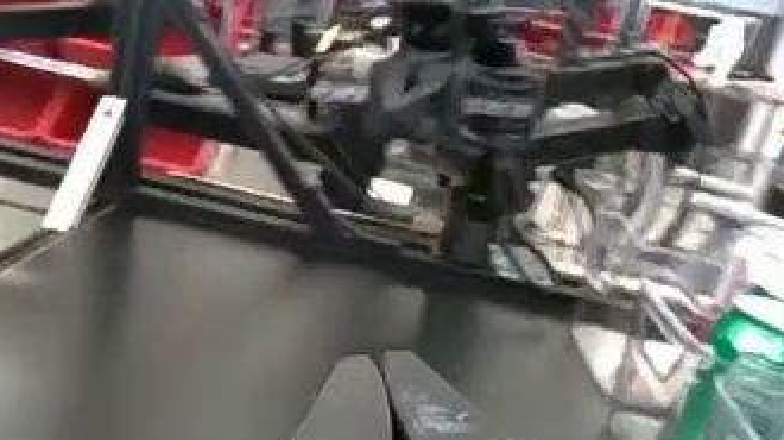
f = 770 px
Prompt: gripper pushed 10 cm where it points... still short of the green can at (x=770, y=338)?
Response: yes

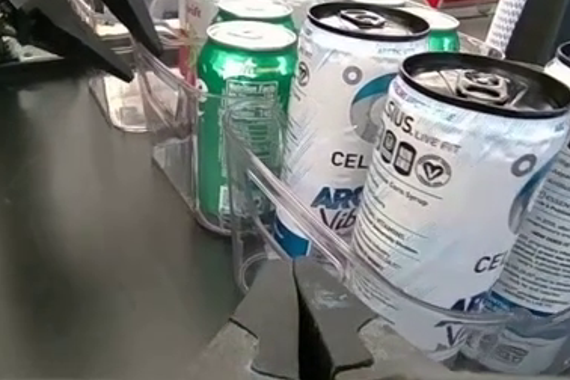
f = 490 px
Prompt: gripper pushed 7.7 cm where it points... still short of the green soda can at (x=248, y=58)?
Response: yes

